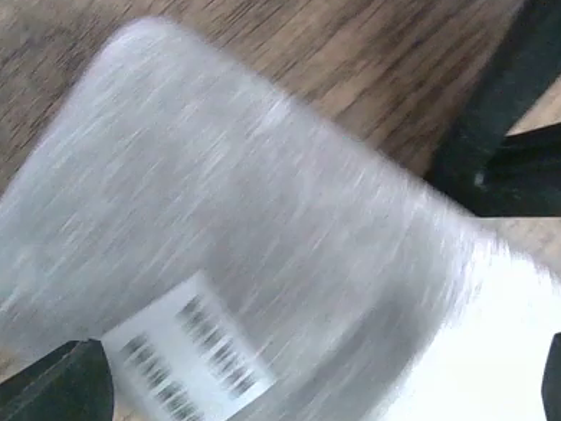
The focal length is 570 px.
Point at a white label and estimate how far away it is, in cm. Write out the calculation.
Position in the image: (186, 364)
Opposite edges: (132, 400), (238, 327)
Size in pixels = sqrt((238 - 132)**2 + (400 - 327)**2) = 129 px
Real size ~ 2.2 cm
Depth = focal length * real size / size in pixels = 570 * 2.2 / 129 = 9.7 cm
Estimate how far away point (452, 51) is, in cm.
16.0
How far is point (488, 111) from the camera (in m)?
0.117
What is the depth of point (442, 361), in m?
0.115
